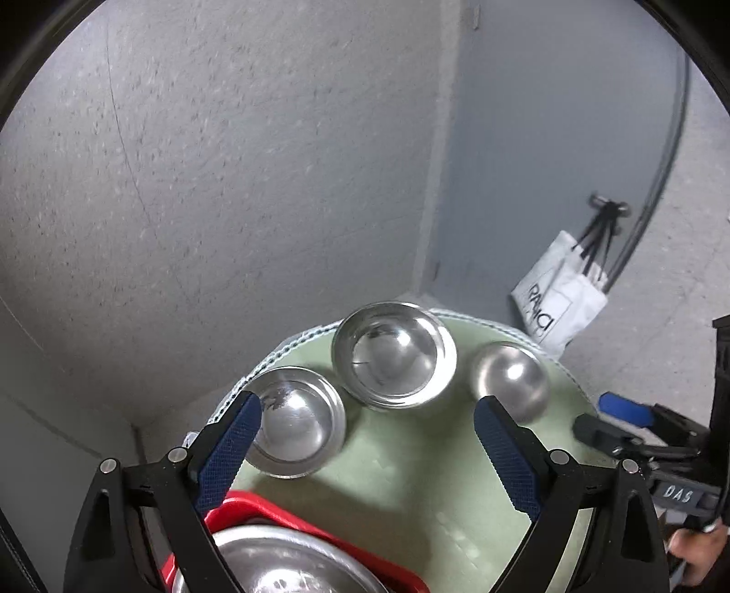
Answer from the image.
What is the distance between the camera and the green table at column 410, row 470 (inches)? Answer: 11.7in
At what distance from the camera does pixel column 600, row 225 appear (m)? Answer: 0.728m
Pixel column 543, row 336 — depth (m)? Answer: 1.022m
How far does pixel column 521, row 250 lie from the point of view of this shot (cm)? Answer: 112.8cm
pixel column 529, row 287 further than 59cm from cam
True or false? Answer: True
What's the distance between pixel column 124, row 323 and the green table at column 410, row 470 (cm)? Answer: 100.0cm
